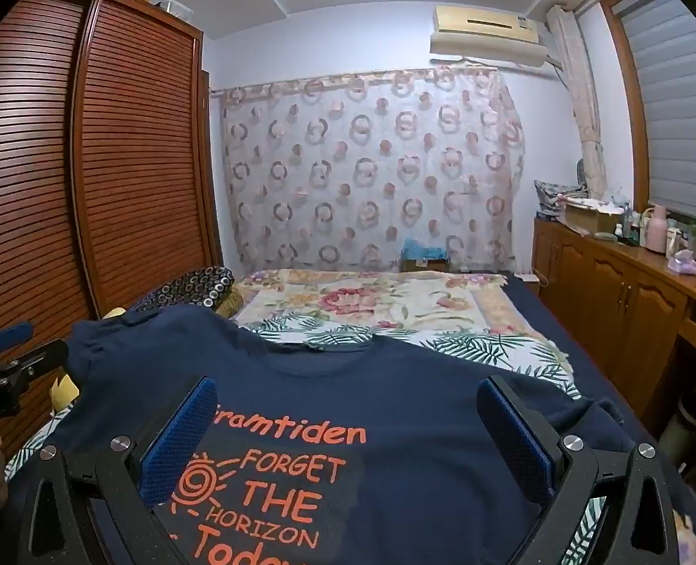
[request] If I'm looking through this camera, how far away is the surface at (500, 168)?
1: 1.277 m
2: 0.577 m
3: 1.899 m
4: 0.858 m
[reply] 3
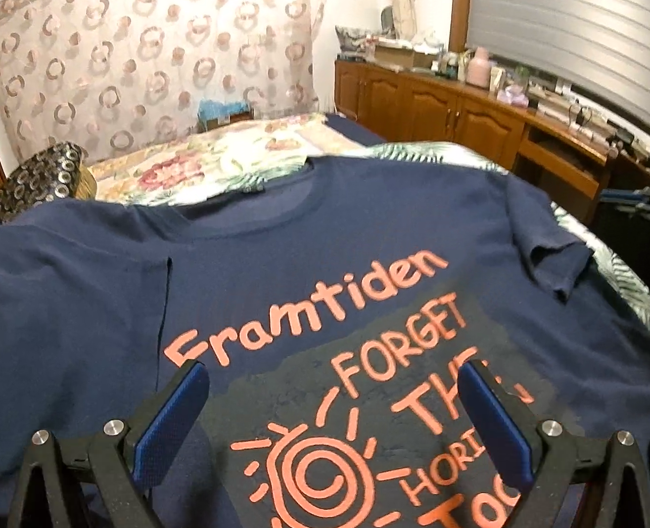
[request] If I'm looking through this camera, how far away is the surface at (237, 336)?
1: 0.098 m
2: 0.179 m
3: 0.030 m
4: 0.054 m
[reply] 2
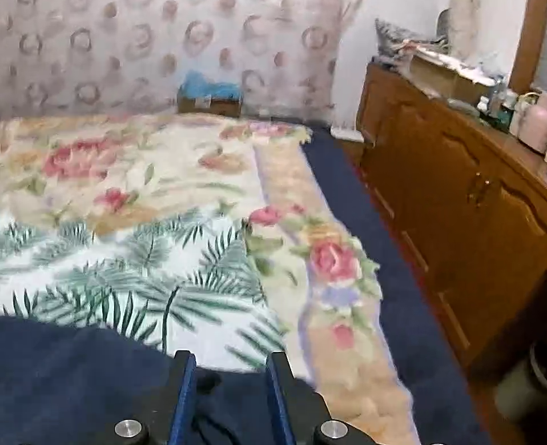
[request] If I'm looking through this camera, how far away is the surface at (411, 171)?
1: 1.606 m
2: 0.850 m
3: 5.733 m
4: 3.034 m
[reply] 1
